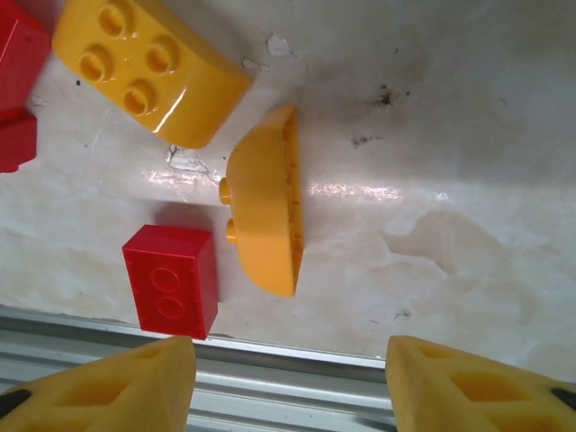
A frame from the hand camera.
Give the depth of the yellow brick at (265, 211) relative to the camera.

I'd estimate 11 cm.

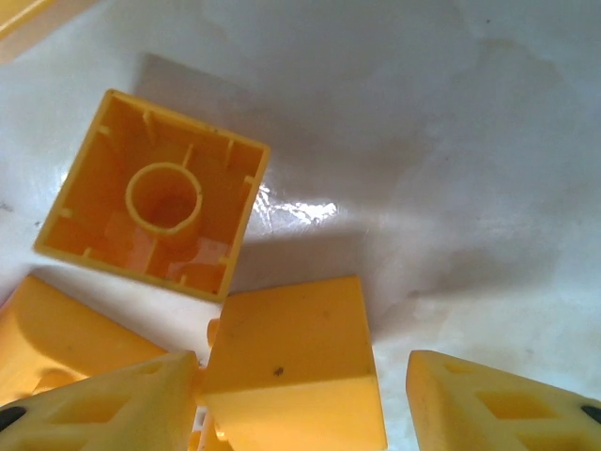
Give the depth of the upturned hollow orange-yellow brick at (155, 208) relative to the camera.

I'd estimate 8 cm.

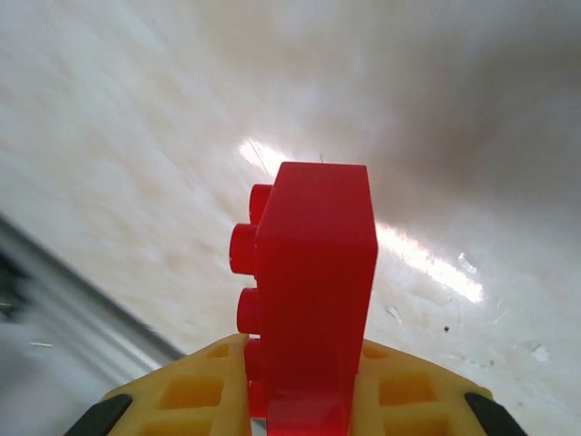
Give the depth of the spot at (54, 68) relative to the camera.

I'd estimate 18 cm.

